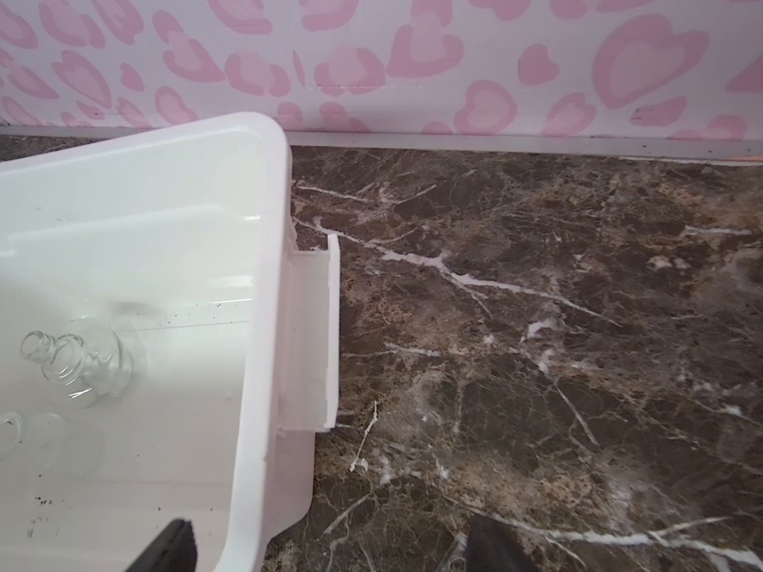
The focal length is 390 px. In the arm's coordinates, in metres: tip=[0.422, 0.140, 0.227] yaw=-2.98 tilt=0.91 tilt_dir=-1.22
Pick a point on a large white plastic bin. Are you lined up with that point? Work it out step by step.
Large white plastic bin: at (137, 232)
Going straight down, the gripper lands at: (393, 514)
Gap right in the picture ≈ -0.175 m
Gap up in the picture ≈ 0.191 m
Picture right, in the arm's axes = (cos(yaw), sin(yaw)) = (cos(-2.98), sin(-2.98)) = (-0.987, -0.161)
Picture up, in the arm's axes = (-sin(yaw), cos(yaw)) = (0.161, -0.987)
Move = gap right × picture right + gap up × picture up = -0.175 × (-0.987, -0.161) + 0.191 × (0.161, -0.987) = (0.203, -0.160) m
Goal = tip + move = (0.422, 0.140) + (0.203, -0.160) = (0.625, -0.020) m
Distance to move = √(0.203² + (-0.160)²) = 0.258 m
Lined up (within 0.02 m)? 0.258 ≥ 0.02, so no
